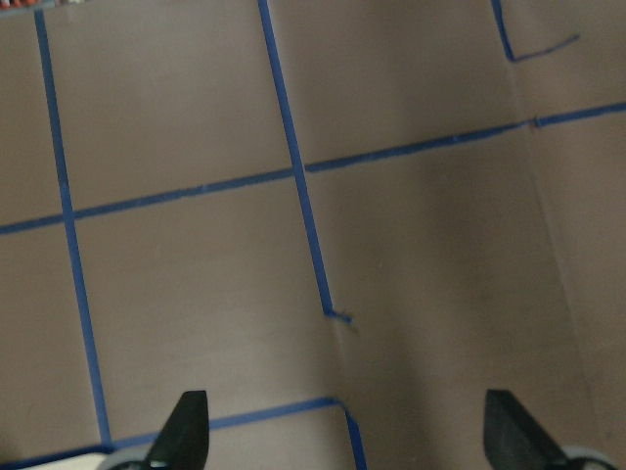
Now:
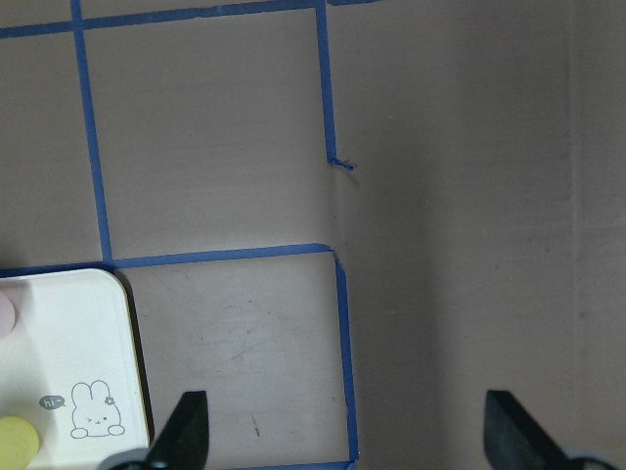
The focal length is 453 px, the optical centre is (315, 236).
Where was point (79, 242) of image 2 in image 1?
[77, 430]
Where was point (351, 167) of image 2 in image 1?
[349, 319]
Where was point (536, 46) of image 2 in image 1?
[502, 183]
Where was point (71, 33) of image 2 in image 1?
[62, 224]
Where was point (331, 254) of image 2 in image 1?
[340, 406]
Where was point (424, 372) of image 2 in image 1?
out of view
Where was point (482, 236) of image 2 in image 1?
[488, 368]
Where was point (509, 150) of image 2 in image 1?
[496, 280]
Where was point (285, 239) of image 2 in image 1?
[290, 398]
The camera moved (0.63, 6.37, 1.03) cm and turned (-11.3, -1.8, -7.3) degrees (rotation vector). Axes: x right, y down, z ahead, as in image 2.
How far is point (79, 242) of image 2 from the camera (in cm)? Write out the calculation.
In image 1: (77, 430)
Lens distortion: small
Without the rotation = (77, 430) rotated by (11.3, 1.8, 7.3) degrees = (92, 301)
Disparity in y = 301 - 242 = 59 px
Pixels from centre = 301 - 236 = 65 px
Depth = (focal length * move down - pixels from centre * move ahead) / disparity = (453 * 6.37 - 65 * 1.03) / 59 = (2885.61 - 66.95) / 59 = 2818.66 / 59 = 47.8 cm
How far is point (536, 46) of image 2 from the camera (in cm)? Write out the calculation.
In image 1: (502, 183)
Lens distortion: small
Without the rotation = (502, 183) rotated by (11.3, 1.8, 7.3) degrees = (538, 115)
Disparity in y = 115 - 46 = 69 px
Pixels from centre = 115 - 236 = -121 px
Depth = (focal length * move down - pixels from centre * move ahead) / disparity = (453 * 6.37 - (-121) * 1.03) / 69 = (2885.61 - (-124.63)) / 69 = 3010.24 / 69 = 43.6 cm
